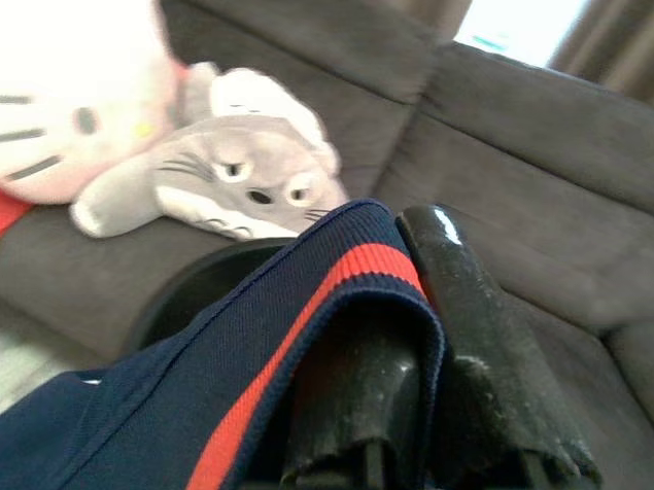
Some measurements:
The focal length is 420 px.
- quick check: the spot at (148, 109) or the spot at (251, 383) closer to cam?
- The spot at (251, 383).
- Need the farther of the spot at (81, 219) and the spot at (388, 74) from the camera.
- The spot at (388, 74).
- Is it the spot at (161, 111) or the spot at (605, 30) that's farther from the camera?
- The spot at (605, 30).
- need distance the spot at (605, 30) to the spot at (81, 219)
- 1263 mm.
